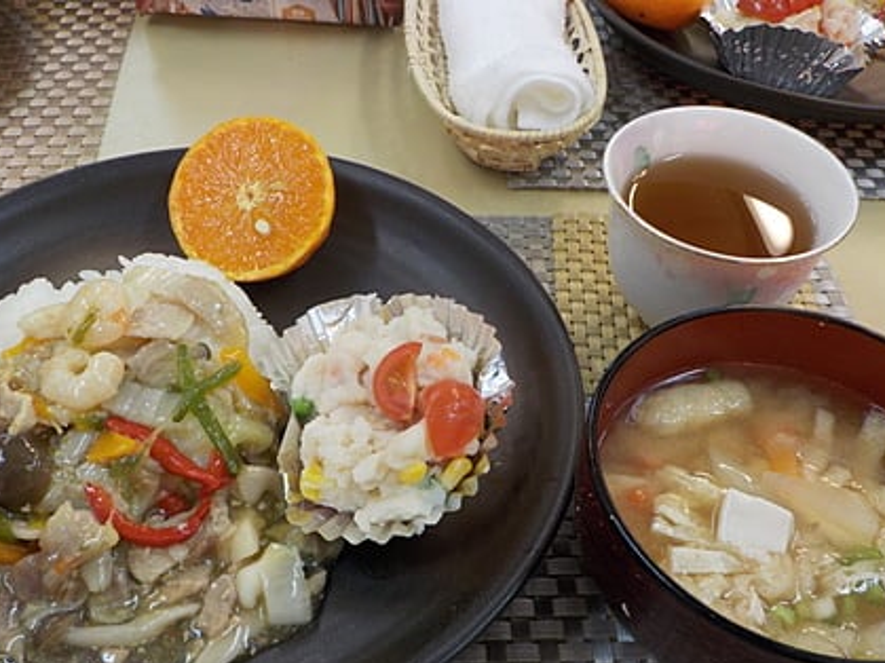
What's the depth of the white teacup in this frame? Report lengths in centimeters. Number only.
49.5
From the camera's point of view, is the orange slice at 252,197 more than 32 cm away? (yes/no)
Yes.
Pixel 151,503 is less than 20 cm from camera, true? (yes/no)
No.
Depth comparison between pixel 55,146 and pixel 522,296: which is farther?
pixel 55,146
Estimate depth: pixel 326,205. Report lengths in centimeters. Number only.
53.1
